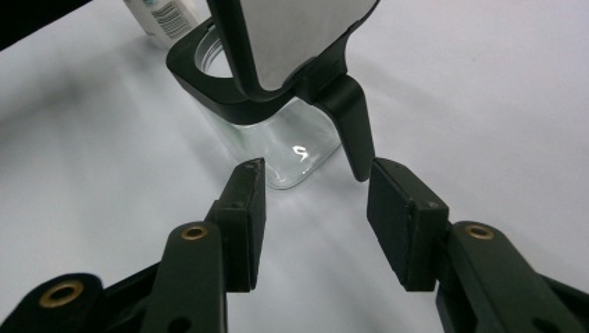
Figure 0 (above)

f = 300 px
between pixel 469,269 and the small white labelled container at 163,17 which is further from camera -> the small white labelled container at 163,17
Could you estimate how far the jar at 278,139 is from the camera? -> 0.213 m
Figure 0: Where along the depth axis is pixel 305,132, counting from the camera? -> 0.211 m
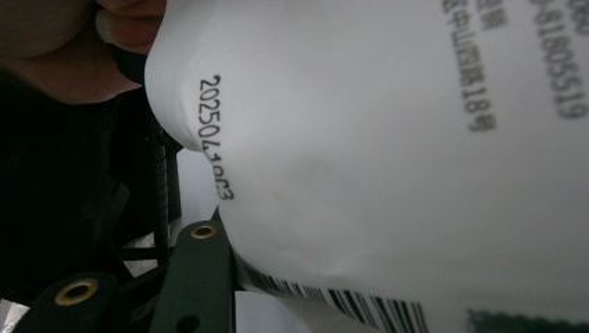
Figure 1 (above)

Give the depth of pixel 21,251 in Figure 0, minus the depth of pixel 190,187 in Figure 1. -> -0.125 m
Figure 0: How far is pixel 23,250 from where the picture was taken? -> 0.213 m
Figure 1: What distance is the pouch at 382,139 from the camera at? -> 0.060 m
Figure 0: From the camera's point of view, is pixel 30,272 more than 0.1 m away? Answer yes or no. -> yes
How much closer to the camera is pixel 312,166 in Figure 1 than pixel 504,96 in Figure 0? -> 0.122 m
